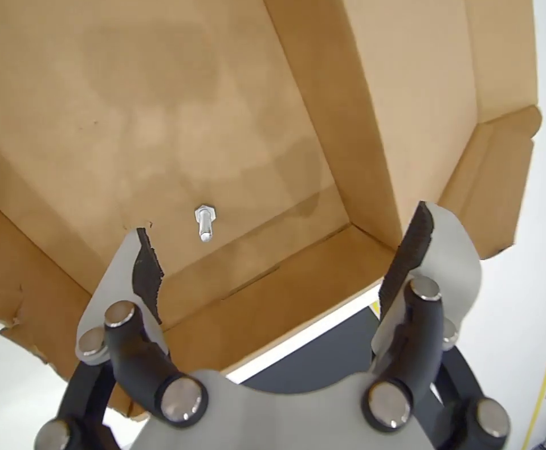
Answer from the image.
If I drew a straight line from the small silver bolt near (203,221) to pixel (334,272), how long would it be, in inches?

3.9

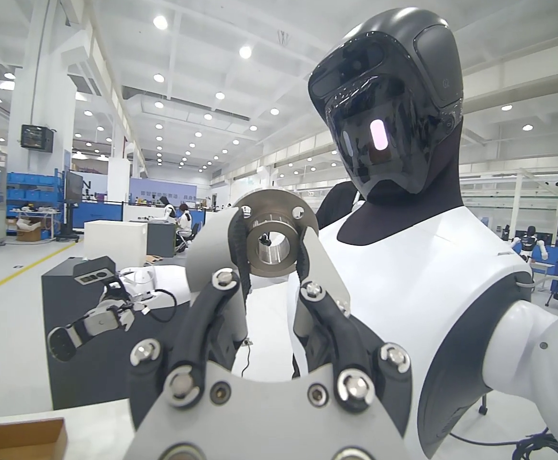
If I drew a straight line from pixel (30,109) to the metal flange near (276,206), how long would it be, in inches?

267.3

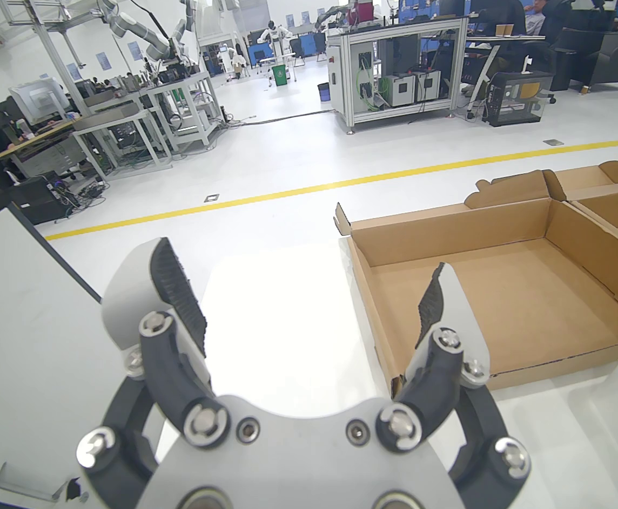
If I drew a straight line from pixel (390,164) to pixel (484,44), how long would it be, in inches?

67.9

